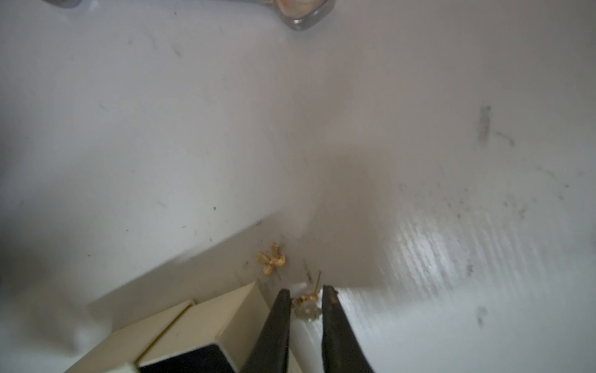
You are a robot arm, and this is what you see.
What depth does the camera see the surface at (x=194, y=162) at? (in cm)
The surface at (x=194, y=162) sits about 10.6 centimeters away.

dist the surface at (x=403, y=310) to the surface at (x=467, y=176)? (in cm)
My estimate is 6.3 centimeters.

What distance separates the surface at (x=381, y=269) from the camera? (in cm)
Around 9.8 centimeters.

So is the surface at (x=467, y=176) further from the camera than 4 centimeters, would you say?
yes

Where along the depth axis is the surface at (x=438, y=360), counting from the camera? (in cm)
Estimated at 9.8 centimeters.

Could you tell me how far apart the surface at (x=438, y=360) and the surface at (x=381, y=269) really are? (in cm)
That's roughly 4.9 centimeters.

